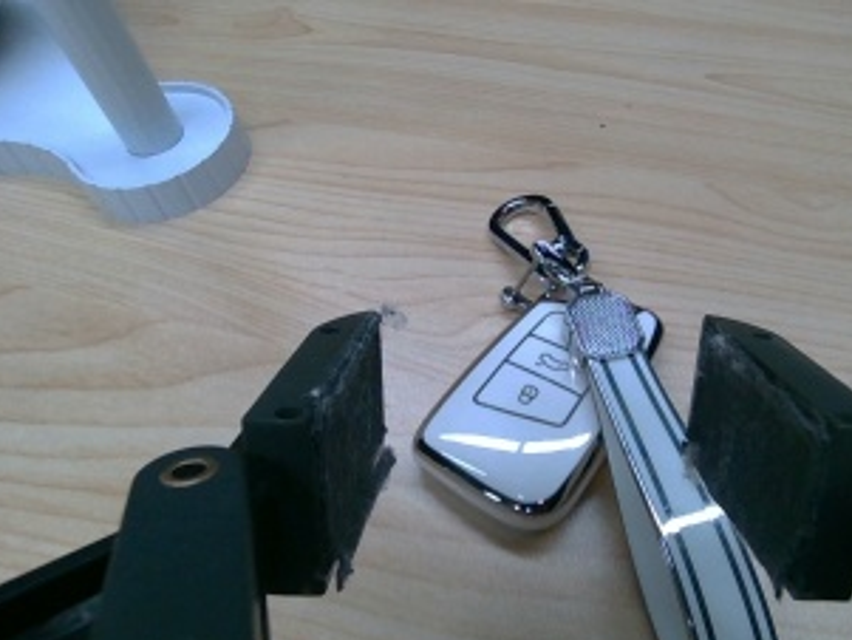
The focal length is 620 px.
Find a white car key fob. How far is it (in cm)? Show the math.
Location: (508, 431)
Opposite edges: (467, 500), (576, 369)
Span in pixels = sqrt((576 - 467)^2 + (500 - 369)^2) = 170 px
Physical span ≈ 4.1 cm
Depth = focal length * physical span / span in pixels = 620 * 4.1 / 170 = 15.0 cm
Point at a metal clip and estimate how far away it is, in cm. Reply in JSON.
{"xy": [559, 259], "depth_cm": 18.4}
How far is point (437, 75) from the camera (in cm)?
25.1
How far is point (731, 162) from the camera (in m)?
0.215
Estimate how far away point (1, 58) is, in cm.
24.8
